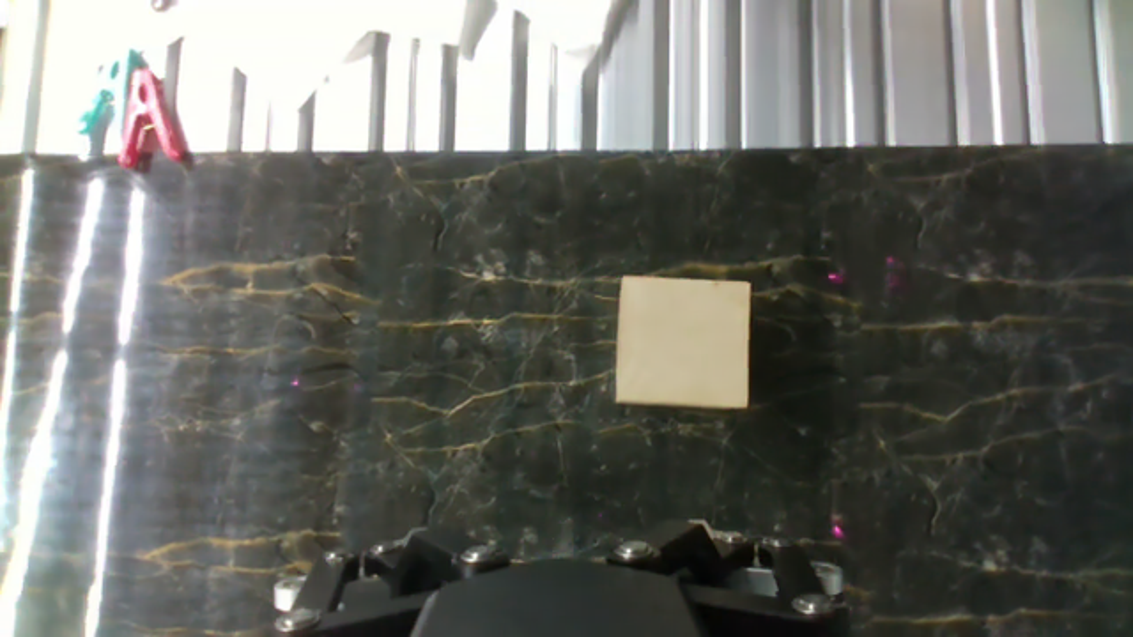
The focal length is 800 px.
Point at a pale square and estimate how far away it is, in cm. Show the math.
Position in the image: (684, 342)
Edges: (616, 339), (749, 346)
Size in the image = √((749 − 616)² + (346 − 339)²) = 133 px
True size ≈ 6.1 cm
Depth = focal length × true size / size in the image = 800 × 6.1 / 133 = 36.7 cm
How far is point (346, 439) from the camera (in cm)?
42.7
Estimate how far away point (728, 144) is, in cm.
44.1
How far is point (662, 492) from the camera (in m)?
0.416
